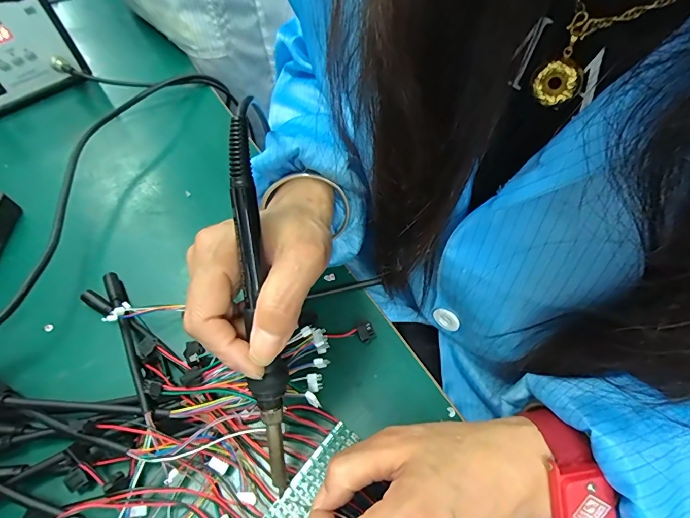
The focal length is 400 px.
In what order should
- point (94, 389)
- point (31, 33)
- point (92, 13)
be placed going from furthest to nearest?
point (92, 13), point (31, 33), point (94, 389)

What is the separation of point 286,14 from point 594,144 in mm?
508

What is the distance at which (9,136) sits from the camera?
1.659 feet

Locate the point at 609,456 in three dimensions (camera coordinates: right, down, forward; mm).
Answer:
(122, 91, 187)

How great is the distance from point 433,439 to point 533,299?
0.09m

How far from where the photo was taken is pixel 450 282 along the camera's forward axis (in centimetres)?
23.5

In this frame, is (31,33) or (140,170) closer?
(140,170)

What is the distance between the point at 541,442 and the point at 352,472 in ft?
0.33

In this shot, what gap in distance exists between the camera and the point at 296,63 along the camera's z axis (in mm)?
350

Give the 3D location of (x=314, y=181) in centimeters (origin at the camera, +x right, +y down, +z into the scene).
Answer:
(-2.1, -5.2, 27.5)

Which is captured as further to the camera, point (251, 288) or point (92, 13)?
point (92, 13)

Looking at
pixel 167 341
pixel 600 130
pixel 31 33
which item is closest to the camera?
pixel 600 130

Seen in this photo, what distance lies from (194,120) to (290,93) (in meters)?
0.17

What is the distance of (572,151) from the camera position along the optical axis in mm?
153

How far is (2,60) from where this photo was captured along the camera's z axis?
18.56 inches

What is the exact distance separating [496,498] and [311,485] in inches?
4.17

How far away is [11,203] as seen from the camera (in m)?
0.39

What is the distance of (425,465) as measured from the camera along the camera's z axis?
19.7 cm

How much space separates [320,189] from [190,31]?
1.249 feet

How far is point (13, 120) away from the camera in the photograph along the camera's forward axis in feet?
1.64

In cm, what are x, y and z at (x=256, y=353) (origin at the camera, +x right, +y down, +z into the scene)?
(-4.4, 4.7, 20.1)

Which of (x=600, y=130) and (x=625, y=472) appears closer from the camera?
(x=600, y=130)

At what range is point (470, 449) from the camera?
20.7cm
